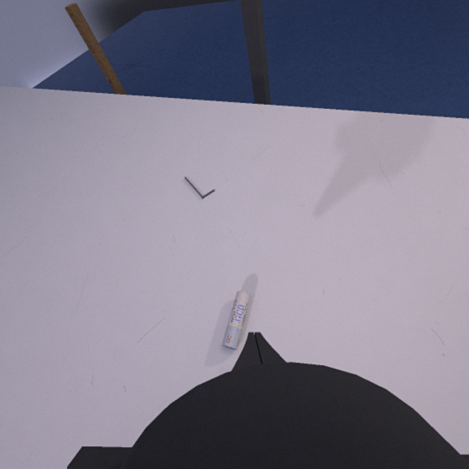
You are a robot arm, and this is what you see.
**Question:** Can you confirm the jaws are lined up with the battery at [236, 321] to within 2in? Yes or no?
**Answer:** yes

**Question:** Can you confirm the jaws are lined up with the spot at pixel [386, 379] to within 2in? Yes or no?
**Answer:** no

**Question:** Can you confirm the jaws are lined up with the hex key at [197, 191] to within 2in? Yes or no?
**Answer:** no

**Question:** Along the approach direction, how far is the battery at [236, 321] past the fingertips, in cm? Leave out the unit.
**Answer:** 7.5

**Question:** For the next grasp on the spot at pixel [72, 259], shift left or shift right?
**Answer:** left

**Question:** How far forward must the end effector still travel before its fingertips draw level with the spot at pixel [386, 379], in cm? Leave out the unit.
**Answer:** 4.4

